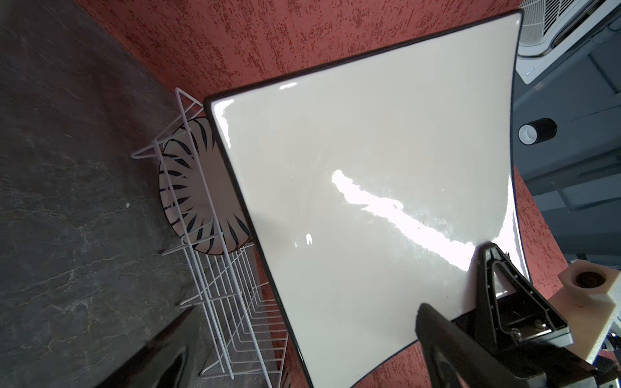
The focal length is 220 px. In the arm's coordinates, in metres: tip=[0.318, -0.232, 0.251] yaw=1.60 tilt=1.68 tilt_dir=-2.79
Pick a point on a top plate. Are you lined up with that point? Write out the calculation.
Top plate: at (365, 146)
Where the gripper would land if lowered vertically: left of the picture
Error right in the picture ~ -0.057 m (as if seen from straight overhead; perspective puts the point's pixel right of the landing spot)
Error up in the picture ~ 0.063 m
Picture right, in the arm's axes = (cos(yaw), sin(yaw)) = (cos(1.60), sin(1.60)) = (-0.029, 1.000)
Picture up, in the arm's axes = (-sin(yaw), cos(yaw)) = (-1.000, -0.029)
Move = error right * picture right + error up * picture up = -0.057 * (-0.029, 1.000) + 0.063 * (-1.000, -0.029) = (-0.061, -0.059) m
Target = tip + move = (0.318, -0.232) + (-0.061, -0.059) = (0.257, -0.291) m
Distance to move = sqrt((-0.061)**2 + (-0.059)**2) = 0.085 m
Lined up (within 0.02 m)? 0.085 >= 0.02, so no
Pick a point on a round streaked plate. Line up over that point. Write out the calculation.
Round streaked plate: at (184, 173)
Where the gripper would land if lowered vertically: left of the picture
Error right in the picture ~ -0.110 m (as if seen from straight overhead; perspective puts the point's pixel right of the landing spot)
Error up in the picture ~ 0.281 m
Picture right, in the arm's axes = (cos(yaw), sin(yaw)) = (cos(1.60), sin(1.60)) = (-0.029, 1.000)
Picture up, in the arm's axes = (-sin(yaw), cos(yaw)) = (-1.000, -0.029)
Move = error right * picture right + error up * picture up = -0.110 * (-0.029, 1.000) + 0.281 * (-1.000, -0.029) = (-0.278, -0.118) m
Target = tip + move = (0.318, -0.232) + (-0.278, -0.118) = (0.040, -0.350) m
Distance to move = sqrt((-0.278)**2 + (-0.118)**2) = 0.302 m
Lined up already (within 0.02 m)? 0.302 >= 0.02, so no
